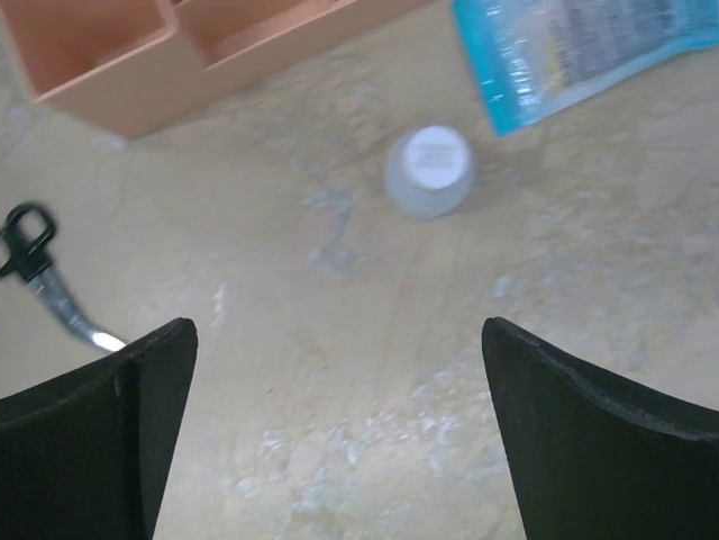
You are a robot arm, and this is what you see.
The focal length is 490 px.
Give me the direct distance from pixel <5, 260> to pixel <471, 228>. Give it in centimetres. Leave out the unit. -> 33
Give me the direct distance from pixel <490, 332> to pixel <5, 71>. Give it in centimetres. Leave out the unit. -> 38
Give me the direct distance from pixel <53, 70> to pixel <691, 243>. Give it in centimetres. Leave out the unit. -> 40
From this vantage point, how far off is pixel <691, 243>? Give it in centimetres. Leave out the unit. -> 31
